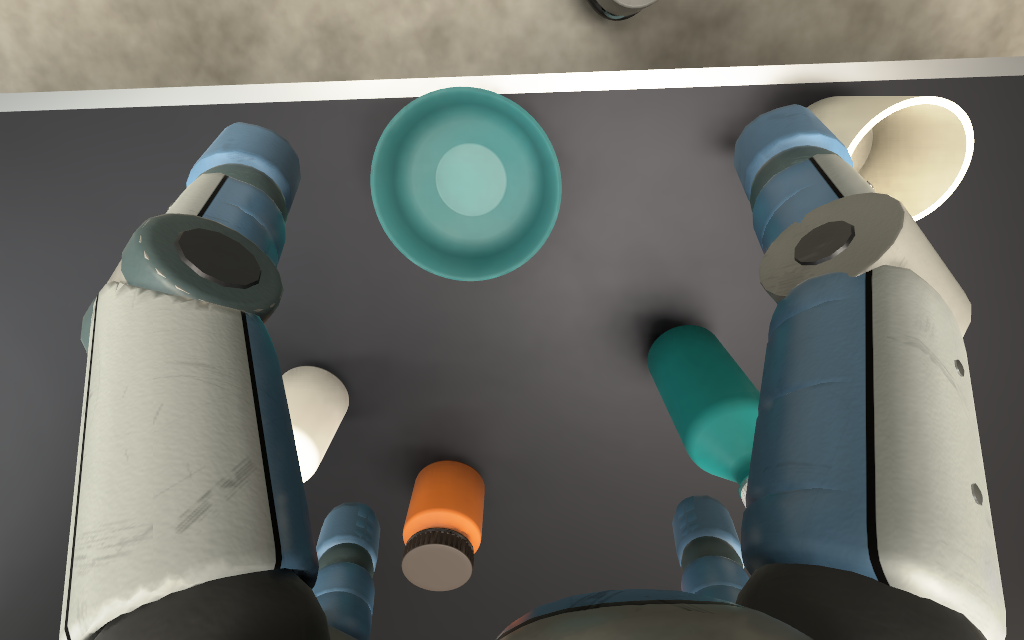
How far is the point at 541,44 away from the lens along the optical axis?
107.3 centimetres

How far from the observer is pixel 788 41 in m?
1.068

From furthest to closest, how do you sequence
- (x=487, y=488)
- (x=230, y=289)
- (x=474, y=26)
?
1. (x=474, y=26)
2. (x=487, y=488)
3. (x=230, y=289)

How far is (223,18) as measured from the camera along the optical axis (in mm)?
1054

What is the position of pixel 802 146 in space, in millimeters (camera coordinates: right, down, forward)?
(61, -37, 102)

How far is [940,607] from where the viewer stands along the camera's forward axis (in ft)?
0.139

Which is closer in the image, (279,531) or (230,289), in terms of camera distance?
(279,531)

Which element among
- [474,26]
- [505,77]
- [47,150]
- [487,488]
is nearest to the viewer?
[505,77]

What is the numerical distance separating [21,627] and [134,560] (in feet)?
3.033

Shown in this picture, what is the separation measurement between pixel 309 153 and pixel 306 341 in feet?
0.545

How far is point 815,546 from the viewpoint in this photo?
1.86 inches

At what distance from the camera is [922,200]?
0.998 feet

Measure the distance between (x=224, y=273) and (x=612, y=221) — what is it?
13.65 inches

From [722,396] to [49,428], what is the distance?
630 millimetres

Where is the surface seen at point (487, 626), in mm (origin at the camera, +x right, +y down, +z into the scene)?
(-32, 397, 625)

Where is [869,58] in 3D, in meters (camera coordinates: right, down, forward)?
(0.801, -0.586, 1.082)

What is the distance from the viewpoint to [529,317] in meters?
0.427

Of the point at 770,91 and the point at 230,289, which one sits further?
the point at 770,91

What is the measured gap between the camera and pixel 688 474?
50.7cm

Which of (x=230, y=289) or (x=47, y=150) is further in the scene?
(x=47, y=150)

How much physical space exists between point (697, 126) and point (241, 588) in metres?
0.389

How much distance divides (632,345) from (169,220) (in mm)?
402

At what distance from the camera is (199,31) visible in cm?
106.5
